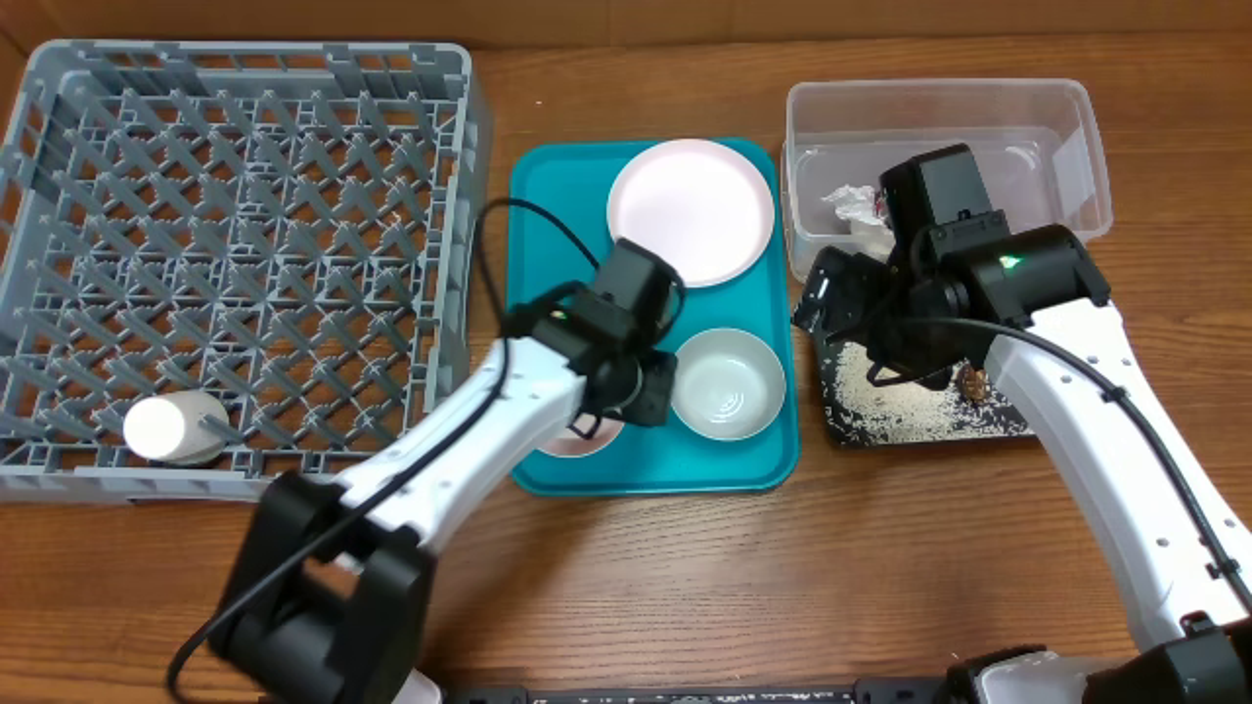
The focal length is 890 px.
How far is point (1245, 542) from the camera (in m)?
0.418
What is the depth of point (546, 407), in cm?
55.3
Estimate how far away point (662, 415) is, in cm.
75.4
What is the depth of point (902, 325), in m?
0.630
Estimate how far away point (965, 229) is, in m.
0.567
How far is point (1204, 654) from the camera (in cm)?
39.1
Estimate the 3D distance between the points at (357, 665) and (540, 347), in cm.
22.4
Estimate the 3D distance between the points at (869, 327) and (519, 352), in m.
0.275
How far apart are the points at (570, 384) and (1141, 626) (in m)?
0.333
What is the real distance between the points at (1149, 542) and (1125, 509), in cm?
1.9
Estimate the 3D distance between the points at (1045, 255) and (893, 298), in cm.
14.0
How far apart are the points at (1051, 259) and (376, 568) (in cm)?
40.1
